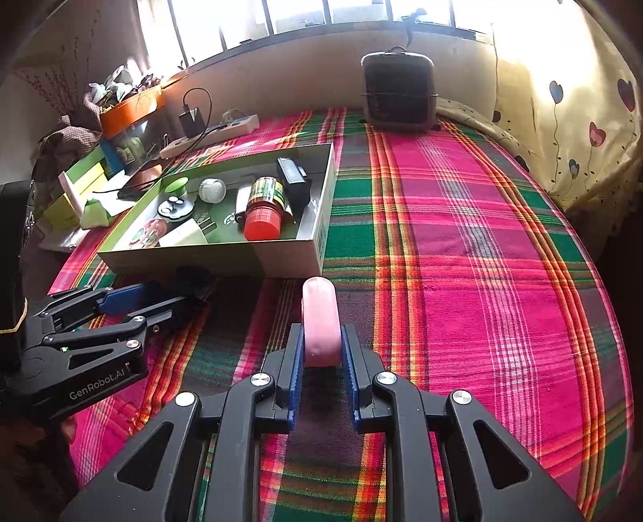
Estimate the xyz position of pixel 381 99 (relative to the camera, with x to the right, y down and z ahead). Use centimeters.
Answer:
(9.4, -25.8, 30.3)

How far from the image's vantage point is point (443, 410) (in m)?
0.06

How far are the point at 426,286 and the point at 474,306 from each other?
0.03 metres

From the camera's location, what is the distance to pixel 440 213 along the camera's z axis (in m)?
0.19

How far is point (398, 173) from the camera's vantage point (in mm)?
242

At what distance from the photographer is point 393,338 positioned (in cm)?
13.0

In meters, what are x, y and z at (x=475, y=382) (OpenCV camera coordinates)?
(0.083, 0.060, 0.102)

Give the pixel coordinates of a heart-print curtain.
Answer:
(583, 121)

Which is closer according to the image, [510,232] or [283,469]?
[283,469]

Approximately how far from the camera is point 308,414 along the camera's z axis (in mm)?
110

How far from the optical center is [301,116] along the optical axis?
469 millimetres

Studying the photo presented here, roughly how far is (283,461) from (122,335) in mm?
106

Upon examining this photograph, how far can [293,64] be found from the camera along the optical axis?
0.43m

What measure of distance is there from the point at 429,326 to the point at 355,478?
0.303 feet

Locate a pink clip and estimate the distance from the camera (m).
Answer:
[320, 321], 0.115 m

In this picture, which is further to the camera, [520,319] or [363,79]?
[363,79]

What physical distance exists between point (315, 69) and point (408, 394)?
0.62 meters

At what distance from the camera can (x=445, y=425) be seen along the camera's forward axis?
0.06m

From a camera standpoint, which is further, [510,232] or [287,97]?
[287,97]
